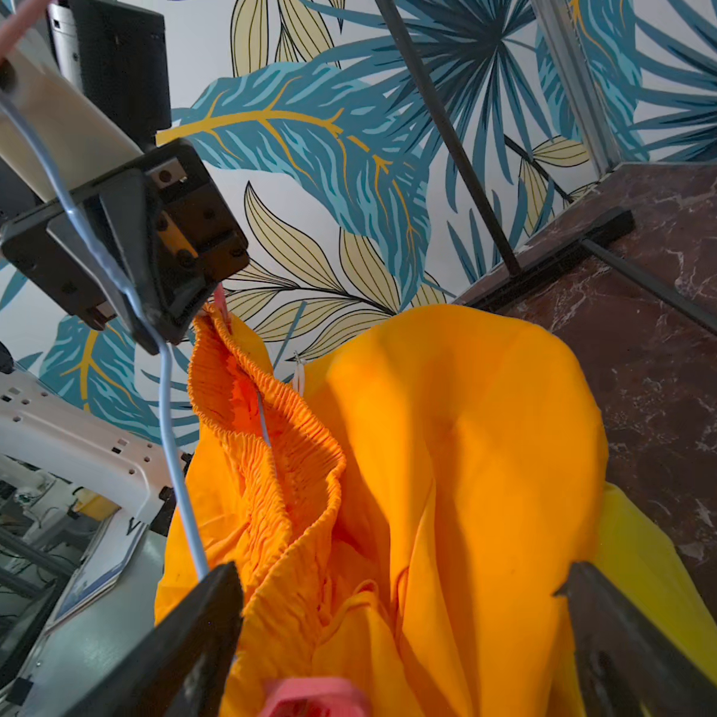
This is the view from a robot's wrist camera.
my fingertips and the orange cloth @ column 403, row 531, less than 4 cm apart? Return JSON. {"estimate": false}
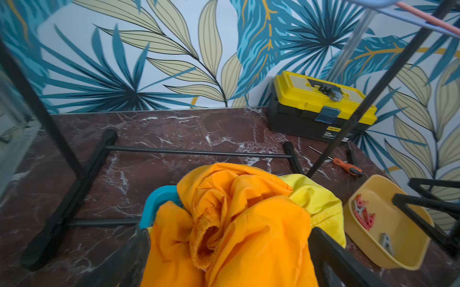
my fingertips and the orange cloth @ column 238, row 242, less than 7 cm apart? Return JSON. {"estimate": false}
